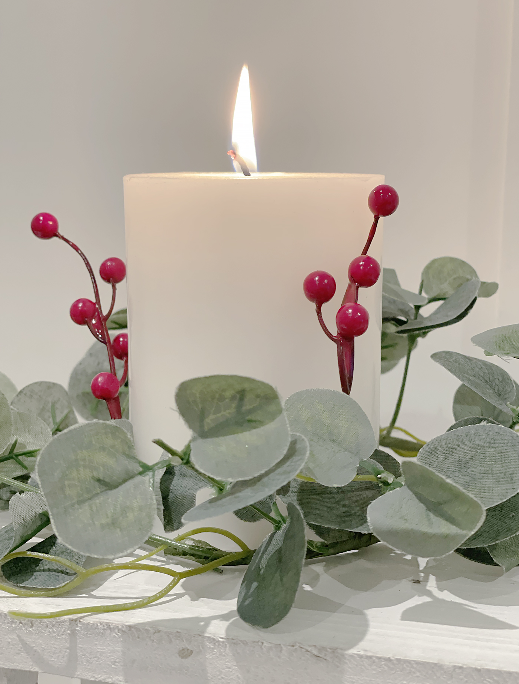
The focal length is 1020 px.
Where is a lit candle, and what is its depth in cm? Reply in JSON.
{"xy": [240, 282], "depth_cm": 28.6}
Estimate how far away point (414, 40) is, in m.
0.450
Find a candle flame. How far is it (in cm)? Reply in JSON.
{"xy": [244, 124], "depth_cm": 32.2}
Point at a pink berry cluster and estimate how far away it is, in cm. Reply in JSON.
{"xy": [358, 279], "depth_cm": 28.3}
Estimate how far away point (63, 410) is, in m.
0.369
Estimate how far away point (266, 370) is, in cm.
29.1
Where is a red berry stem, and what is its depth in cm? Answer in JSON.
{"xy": [97, 304], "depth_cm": 34.6}
